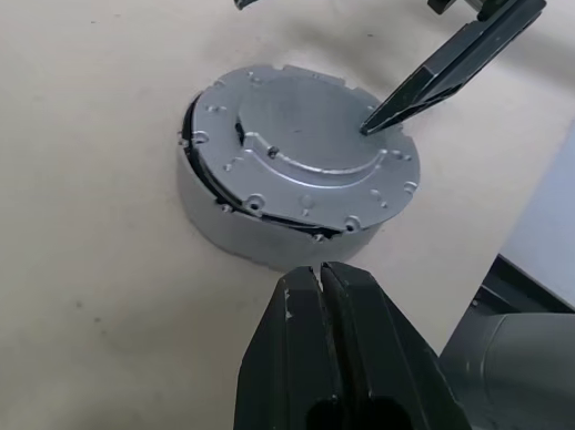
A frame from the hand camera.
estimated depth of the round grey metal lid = 6 inches
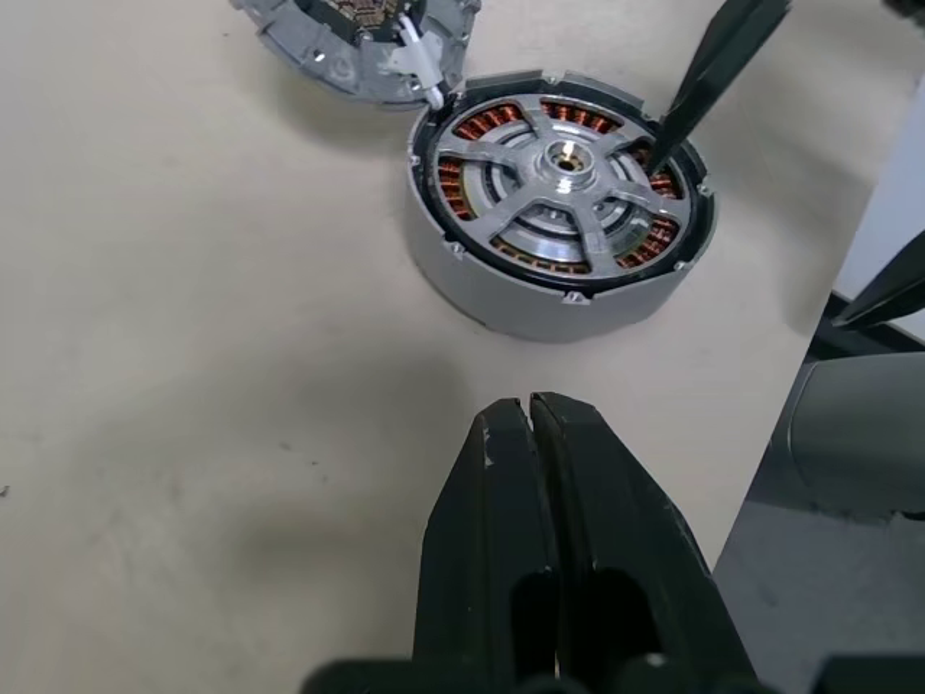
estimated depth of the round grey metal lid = 7 inches
